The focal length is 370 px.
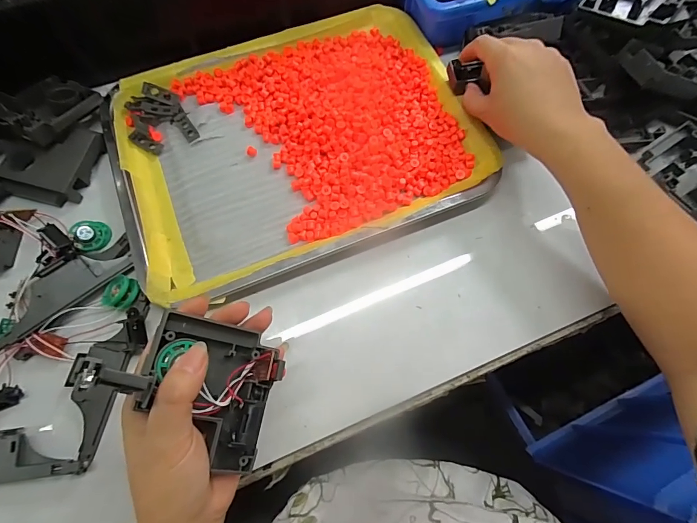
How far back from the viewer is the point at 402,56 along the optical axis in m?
0.41

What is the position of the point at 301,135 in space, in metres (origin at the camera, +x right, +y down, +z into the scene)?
(-0.047, -0.126, 0.371)

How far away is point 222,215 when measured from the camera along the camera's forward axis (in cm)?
35.5

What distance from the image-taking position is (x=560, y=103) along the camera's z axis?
28.7cm

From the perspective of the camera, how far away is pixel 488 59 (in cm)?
31.9

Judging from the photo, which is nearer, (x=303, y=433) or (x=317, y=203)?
(x=303, y=433)

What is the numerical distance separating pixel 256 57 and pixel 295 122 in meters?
0.10

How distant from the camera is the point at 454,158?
37.4 cm

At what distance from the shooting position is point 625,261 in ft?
0.95

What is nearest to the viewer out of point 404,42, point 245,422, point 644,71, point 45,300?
point 245,422

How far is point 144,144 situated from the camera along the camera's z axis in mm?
374

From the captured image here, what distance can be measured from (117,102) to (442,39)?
0.36m

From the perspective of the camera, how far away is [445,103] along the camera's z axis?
0.39 metres

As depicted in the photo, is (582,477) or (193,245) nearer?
(193,245)

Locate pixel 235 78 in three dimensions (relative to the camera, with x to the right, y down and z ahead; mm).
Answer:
(-122, -196, 395)

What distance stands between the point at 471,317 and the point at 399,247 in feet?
0.29

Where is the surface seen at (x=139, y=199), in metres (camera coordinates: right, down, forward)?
(-0.199, -0.059, 0.346)

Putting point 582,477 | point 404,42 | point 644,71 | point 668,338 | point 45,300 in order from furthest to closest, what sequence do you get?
point 582,477 > point 404,42 > point 644,71 > point 45,300 > point 668,338

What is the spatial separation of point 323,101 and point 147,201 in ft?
0.66

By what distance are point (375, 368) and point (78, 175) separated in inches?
13.04

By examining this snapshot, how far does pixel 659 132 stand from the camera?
386 millimetres

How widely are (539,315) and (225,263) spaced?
289mm

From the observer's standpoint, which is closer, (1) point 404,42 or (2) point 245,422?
(2) point 245,422
